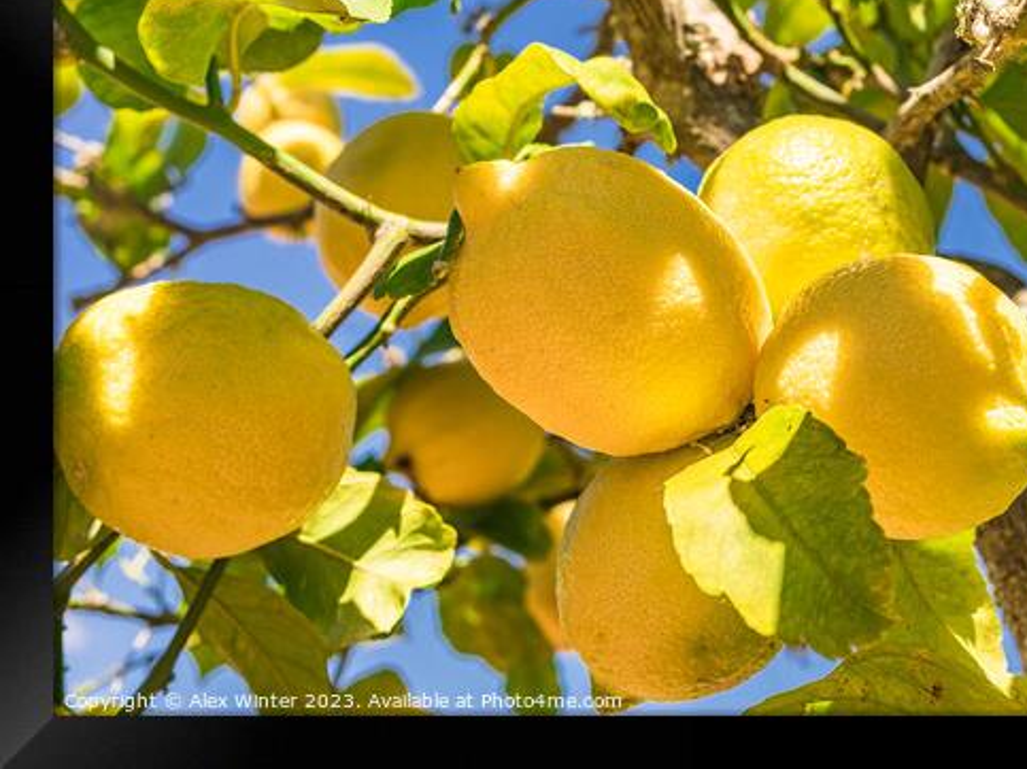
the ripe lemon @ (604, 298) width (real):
6.1 centimetres.
